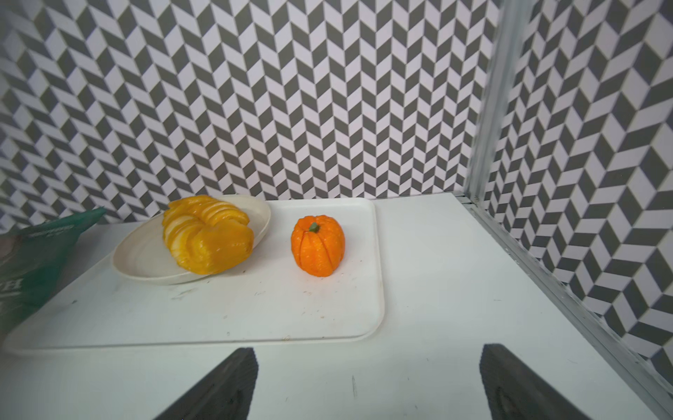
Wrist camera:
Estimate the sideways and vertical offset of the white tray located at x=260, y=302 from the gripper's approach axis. 10.6 centimetres left, 11.3 centimetres down
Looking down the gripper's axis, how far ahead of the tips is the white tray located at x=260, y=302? 13.7 centimetres
